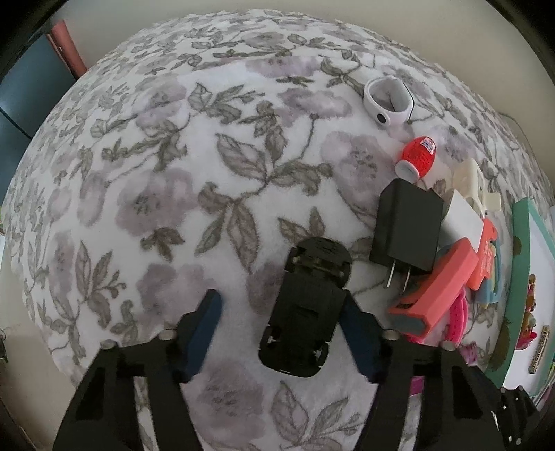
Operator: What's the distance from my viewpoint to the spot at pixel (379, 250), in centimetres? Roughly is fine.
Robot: 12 cm
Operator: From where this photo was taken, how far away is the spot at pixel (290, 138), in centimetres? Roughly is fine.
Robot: 15 cm
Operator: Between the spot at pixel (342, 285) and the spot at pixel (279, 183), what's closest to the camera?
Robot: the spot at pixel (342, 285)
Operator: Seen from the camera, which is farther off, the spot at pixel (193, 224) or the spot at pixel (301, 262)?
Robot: the spot at pixel (193, 224)
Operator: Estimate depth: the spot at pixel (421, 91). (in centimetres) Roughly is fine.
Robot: 18 cm
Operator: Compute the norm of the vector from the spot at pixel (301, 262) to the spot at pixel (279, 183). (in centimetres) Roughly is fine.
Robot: 6 cm
